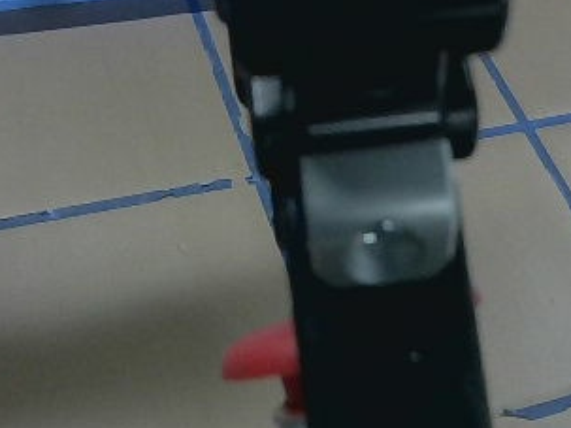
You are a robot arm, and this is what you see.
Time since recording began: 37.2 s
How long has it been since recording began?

37.2 seconds

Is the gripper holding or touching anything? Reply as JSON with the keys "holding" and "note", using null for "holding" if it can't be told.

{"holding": null, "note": "A red object is partly hidden behind the black arm, but contact can't be seen."}

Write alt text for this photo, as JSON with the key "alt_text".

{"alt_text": "A black mechanical part with a shiny metal plate in front of a tan surface marked with blue tape, with a red object partly hidden behind it."}

distance camera pixel 206,413

Approximately 22.2 inches

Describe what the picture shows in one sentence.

A black mechanical arm with a shiny metal plate blocks much of the view of a tan surface marked with blue tape lines, and part of a red object shows behind it.

I wonder if pixel 389,342 is further away from the camera than the spot at 259,359. Reply YES or NO.

NO

